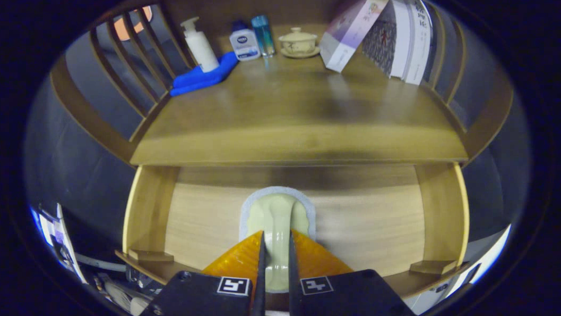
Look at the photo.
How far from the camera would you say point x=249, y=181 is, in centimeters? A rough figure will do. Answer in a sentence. Point x=249, y=181 sits about 30 centimetres away.
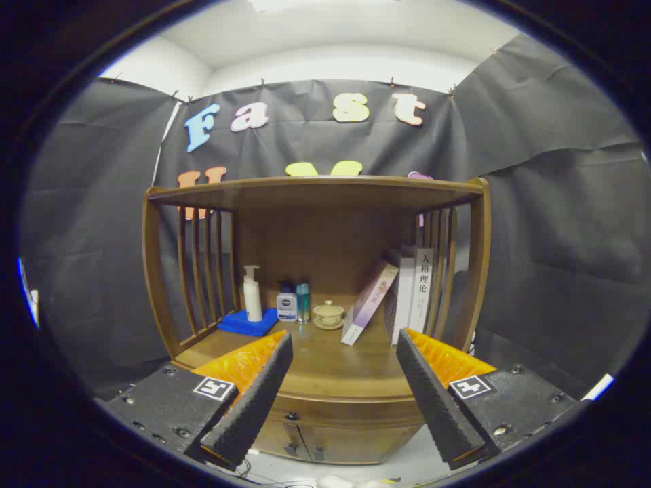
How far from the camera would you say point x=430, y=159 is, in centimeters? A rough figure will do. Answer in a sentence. Point x=430, y=159 sits about 87 centimetres away.
